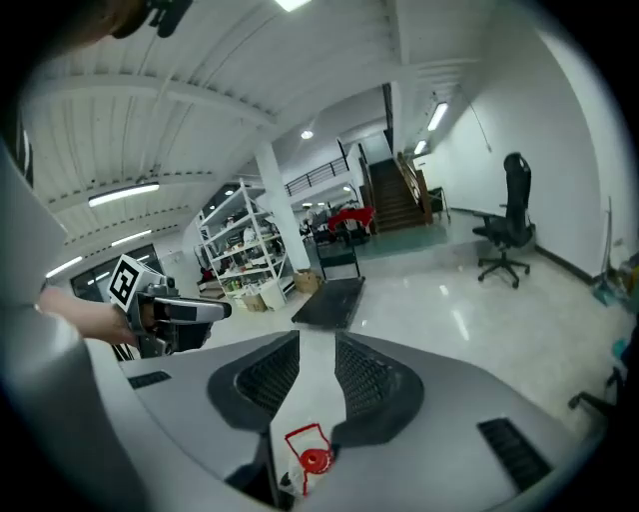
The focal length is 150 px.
**Question:** What's the z-distance of the cart @ x=328, y=297 from the camera?
**Answer:** Approx. 1.69 meters.

**Question:** What's the depth of the spot at x=327, y=153 in this frame?
**Answer:** Approx. 7.10 meters.

**Question:** Depth to the spot at x=274, y=134, please.
**Answer:** Approx. 2.00 meters.

**Question:** What's the camera's distance to the spot at x=299, y=143?
**Answer:** Approx. 6.33 meters.

